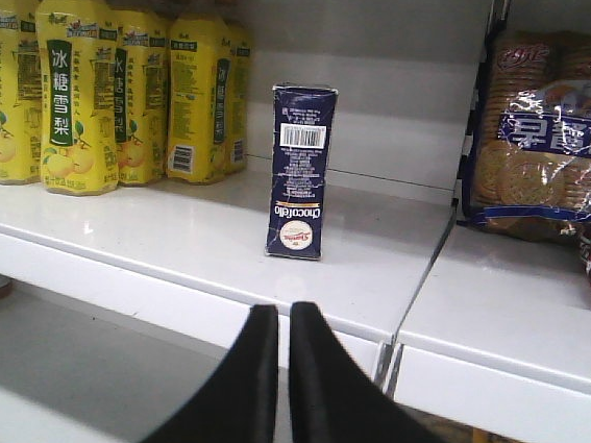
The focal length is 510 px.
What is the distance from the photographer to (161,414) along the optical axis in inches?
25.73

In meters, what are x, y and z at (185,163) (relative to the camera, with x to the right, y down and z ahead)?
(-0.121, -0.064, 0.559)

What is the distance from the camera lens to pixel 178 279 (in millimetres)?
330

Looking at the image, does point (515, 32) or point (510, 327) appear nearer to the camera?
point (510, 327)

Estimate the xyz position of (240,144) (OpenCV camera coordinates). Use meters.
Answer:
(-0.069, -0.097, 0.641)

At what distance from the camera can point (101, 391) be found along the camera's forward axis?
68.4 cm

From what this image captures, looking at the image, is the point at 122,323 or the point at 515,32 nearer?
the point at 515,32

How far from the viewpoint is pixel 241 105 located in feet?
2.064

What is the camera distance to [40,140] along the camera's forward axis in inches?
19.69

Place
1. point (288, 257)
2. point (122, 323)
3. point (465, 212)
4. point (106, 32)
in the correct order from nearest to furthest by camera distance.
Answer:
point (288, 257) → point (106, 32) → point (465, 212) → point (122, 323)

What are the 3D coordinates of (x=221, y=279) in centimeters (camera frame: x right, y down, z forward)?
(-4.7, 3.8, 32.8)

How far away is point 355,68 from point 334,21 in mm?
59

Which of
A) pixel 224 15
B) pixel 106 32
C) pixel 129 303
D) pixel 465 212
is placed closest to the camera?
pixel 129 303

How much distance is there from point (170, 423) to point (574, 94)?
18.64 inches

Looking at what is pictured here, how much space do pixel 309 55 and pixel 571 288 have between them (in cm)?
38.7

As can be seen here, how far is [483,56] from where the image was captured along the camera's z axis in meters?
0.519

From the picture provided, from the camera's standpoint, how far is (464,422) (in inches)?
9.88

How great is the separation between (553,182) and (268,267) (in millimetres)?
266

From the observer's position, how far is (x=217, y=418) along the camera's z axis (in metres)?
0.071

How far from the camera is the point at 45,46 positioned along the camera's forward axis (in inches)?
17.30

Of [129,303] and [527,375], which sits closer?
[527,375]

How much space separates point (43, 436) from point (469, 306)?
52.7 centimetres

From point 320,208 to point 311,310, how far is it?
0.834ft
